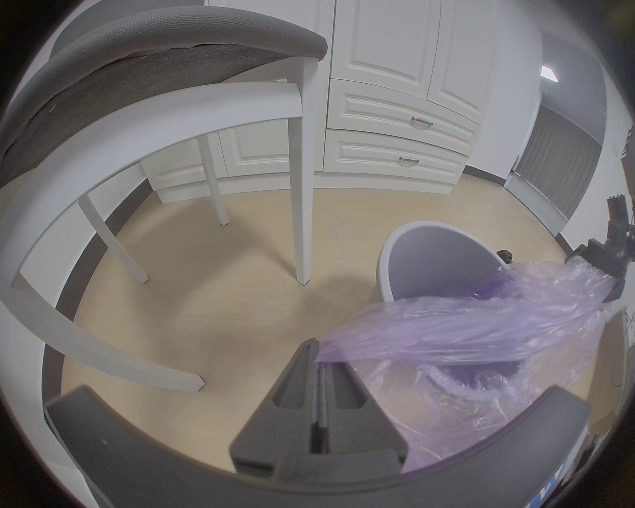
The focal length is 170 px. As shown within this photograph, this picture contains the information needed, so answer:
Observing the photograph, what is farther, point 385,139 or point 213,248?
point 385,139

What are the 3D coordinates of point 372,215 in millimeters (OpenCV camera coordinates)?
(213, -153, 637)

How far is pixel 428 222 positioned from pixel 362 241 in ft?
1.043

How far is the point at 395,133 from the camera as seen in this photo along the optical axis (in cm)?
57.1

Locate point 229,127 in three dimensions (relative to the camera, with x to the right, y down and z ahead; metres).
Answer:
(-0.070, -0.102, 0.108)

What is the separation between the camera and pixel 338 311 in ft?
1.232

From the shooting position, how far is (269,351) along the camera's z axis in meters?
0.308

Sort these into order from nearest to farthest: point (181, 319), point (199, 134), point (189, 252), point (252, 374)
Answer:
1. point (199, 134)
2. point (252, 374)
3. point (181, 319)
4. point (189, 252)

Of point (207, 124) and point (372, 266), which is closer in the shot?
point (207, 124)

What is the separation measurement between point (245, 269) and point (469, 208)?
3.921 feet

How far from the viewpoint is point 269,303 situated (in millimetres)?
379

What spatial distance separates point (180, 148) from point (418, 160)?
1025 millimetres

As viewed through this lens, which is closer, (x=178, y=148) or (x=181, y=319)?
(x=181, y=319)

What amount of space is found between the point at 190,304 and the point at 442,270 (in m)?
0.547

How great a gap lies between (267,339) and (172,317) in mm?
252

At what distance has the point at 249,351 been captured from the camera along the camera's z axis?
0.304 meters

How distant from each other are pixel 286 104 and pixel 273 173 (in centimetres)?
58.5

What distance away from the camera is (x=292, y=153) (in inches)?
7.92

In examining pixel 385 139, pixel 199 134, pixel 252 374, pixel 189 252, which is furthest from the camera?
pixel 385 139

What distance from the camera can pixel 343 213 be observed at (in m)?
0.632

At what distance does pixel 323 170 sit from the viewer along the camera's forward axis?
0.686m

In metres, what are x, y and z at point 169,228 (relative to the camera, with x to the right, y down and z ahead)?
(-0.578, -0.103, 0.539)

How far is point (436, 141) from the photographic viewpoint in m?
0.592
